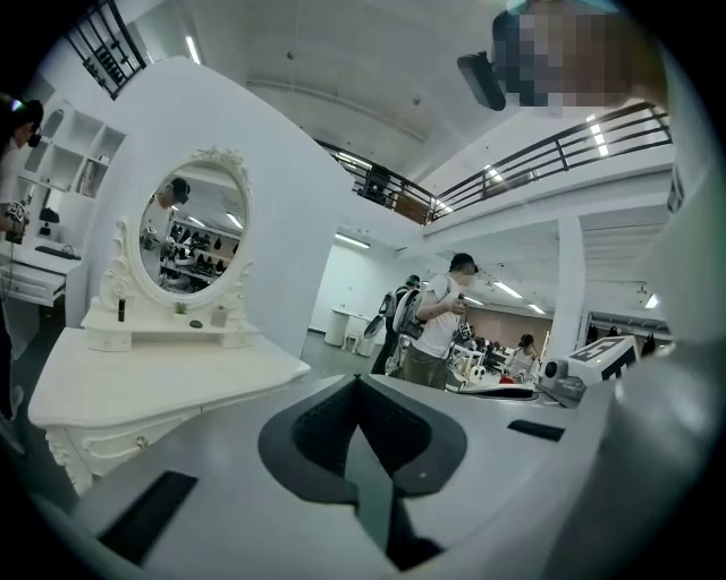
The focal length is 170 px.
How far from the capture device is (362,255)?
4011 mm

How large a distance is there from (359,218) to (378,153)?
310.7 cm

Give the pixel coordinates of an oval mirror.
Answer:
(187, 232)

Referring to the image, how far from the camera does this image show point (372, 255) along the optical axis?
4089mm

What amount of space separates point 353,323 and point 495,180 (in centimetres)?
371.5

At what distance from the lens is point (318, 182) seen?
1.10 meters

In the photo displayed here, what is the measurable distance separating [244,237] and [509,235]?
261.0 cm

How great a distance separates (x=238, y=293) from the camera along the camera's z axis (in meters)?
0.73

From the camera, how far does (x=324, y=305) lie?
3.74 metres

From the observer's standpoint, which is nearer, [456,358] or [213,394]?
[213,394]

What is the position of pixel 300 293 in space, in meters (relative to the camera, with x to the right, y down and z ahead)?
(-0.404, 0.023, 1.114)

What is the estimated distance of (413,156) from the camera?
397.4 centimetres

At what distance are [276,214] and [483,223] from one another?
2.38 m

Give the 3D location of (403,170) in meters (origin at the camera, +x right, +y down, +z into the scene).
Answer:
(1.305, -3.638, 4.461)

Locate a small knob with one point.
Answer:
(141, 441)

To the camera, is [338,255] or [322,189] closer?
[322,189]

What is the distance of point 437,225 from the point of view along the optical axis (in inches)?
110.69

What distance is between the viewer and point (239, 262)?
0.71 metres

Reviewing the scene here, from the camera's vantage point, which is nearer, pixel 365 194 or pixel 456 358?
pixel 365 194
